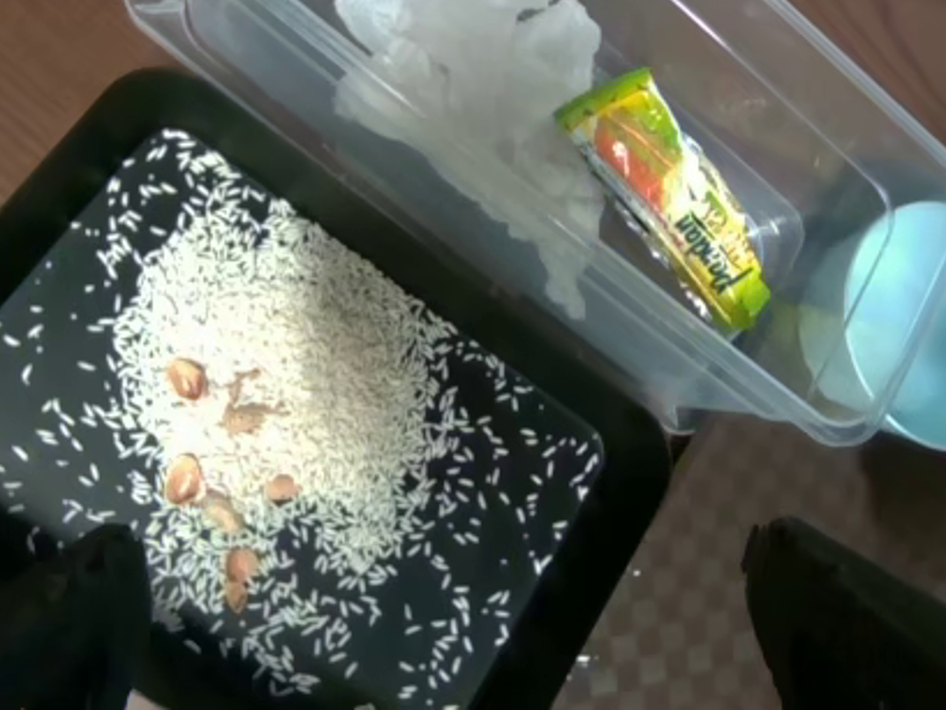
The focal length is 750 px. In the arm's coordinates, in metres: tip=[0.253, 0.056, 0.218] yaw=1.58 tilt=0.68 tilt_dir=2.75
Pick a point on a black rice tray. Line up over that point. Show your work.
Black rice tray: pixel (429, 470)
Spot straight below the gripper: (274, 459)
Gap right in the image ≈ 0.065 m
Gap up in the image ≈ -0.005 m
Image right, in the arm's axes = (cos(yaw), sin(yaw)) = (cos(1.58), sin(1.58)) = (-0.009, 1.000)
Image up, in the arm's axes = (-sin(yaw), cos(yaw)) = (-1.000, -0.009)
Move = gap right × image right + gap up × image up = 0.065 × (-0.009, 1.000) + (-0.005) × (-1.000, -0.009) = (0.004, 0.065) m
Target = tip + move = (0.253, 0.056) + (0.004, 0.065) = (0.257, 0.121) m
Length of the move = √(0.004² + 0.065²) = 0.065 m
Lined up before the move (within 0.02 m)? 0.065 ≥ 0.02, so no
